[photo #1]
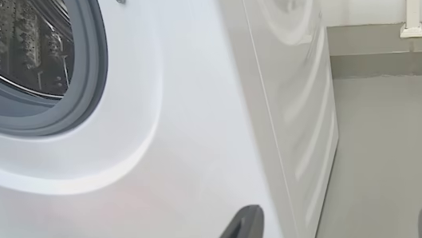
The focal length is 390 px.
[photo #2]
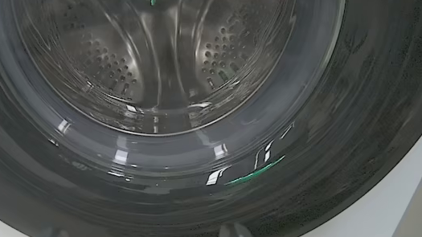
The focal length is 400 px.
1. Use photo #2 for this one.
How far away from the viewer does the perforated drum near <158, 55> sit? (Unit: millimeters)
347mm
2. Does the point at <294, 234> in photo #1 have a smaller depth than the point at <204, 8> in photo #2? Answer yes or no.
no
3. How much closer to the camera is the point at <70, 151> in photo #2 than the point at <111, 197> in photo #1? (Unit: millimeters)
153mm
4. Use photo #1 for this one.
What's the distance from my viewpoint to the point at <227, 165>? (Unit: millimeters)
412mm
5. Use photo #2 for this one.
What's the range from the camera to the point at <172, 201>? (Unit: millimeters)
367mm
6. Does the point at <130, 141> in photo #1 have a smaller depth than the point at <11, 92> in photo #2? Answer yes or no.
no
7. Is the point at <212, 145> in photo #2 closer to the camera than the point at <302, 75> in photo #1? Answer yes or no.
yes
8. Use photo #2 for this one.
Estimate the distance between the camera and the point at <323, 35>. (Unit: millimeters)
332mm
